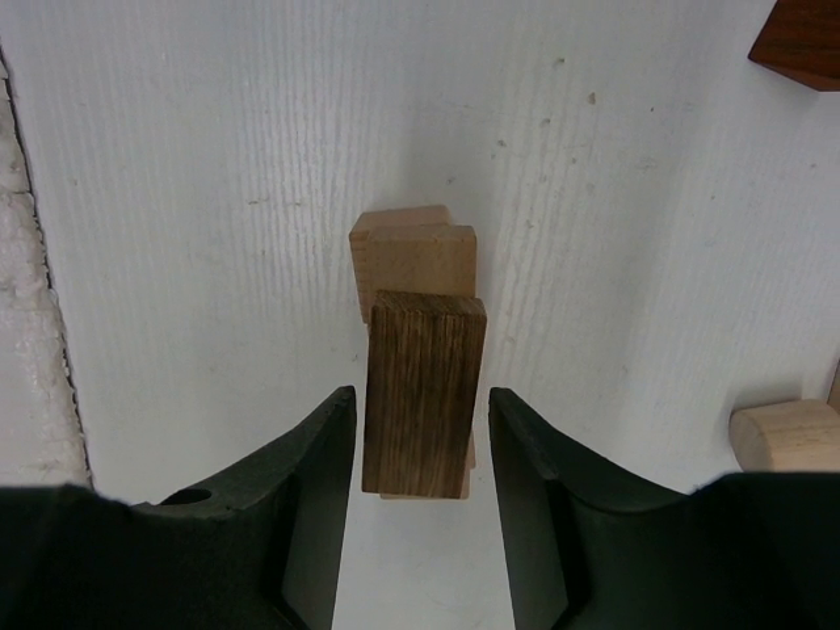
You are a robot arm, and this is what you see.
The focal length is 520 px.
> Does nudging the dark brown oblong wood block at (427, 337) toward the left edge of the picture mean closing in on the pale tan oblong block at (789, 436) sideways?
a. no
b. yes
a.
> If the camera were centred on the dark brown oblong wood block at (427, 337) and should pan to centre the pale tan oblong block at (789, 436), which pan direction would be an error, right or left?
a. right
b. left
b.
